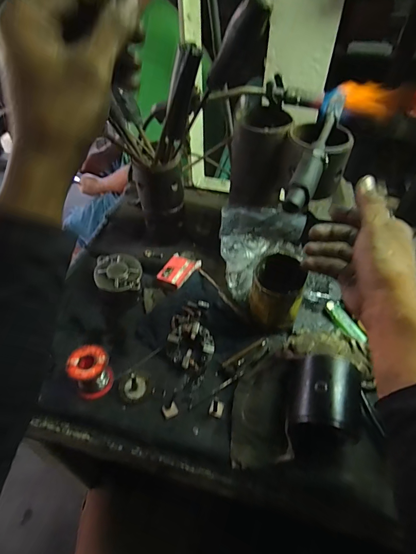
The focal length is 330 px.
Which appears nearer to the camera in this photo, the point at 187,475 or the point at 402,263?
the point at 402,263

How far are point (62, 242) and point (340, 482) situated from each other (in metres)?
0.405

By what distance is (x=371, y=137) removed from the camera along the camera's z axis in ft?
8.036

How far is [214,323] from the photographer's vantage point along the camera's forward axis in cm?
52.4

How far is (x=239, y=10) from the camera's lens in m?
0.325

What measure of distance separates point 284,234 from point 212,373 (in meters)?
0.275

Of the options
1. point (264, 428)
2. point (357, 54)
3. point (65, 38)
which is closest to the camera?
point (65, 38)

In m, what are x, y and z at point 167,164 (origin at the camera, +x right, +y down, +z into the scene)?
(-0.064, -0.175, 0.515)

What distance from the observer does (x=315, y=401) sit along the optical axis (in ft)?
1.292

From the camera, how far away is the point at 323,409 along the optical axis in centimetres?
38.7

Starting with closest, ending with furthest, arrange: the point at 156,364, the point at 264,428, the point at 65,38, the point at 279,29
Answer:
the point at 65,38, the point at 264,428, the point at 156,364, the point at 279,29

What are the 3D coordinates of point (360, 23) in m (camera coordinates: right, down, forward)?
(0.991, -1.646, 2.148)

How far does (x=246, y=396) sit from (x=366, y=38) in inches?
104.95

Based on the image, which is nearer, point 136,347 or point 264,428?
point 264,428

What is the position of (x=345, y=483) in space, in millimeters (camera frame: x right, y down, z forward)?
(162, 244, 390)

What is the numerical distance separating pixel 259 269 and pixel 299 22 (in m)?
0.510

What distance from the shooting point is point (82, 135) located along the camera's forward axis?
0.741 feet

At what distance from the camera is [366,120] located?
2.334 metres

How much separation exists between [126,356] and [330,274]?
1.051 ft

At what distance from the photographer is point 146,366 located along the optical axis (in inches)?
19.03

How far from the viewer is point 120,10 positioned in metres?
0.220

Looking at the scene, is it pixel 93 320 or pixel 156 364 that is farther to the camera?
pixel 93 320

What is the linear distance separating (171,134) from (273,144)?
5.81 inches
